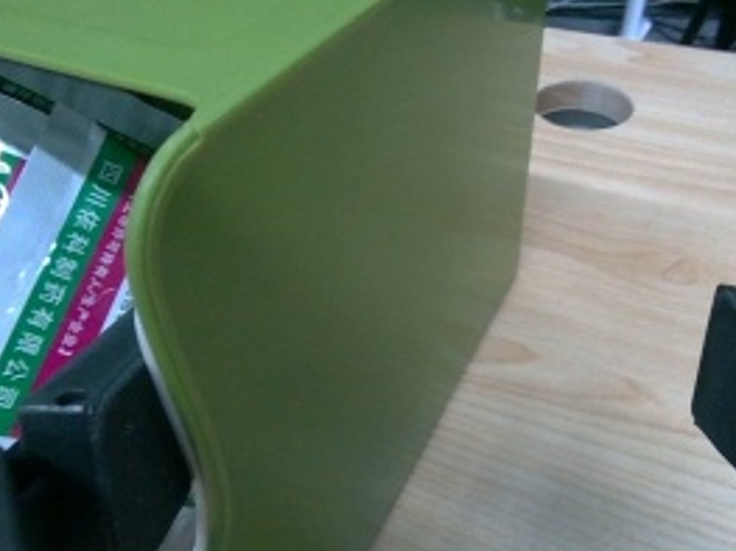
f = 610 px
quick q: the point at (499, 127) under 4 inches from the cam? No.
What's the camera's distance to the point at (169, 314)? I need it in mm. About 65 millimetres.
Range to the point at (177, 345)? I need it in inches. About 2.7 inches.
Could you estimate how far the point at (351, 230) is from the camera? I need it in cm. About 9.7 centimetres.
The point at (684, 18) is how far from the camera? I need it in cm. About 171.9 centimetres.
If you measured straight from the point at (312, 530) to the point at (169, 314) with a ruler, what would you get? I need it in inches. About 2.7 inches.
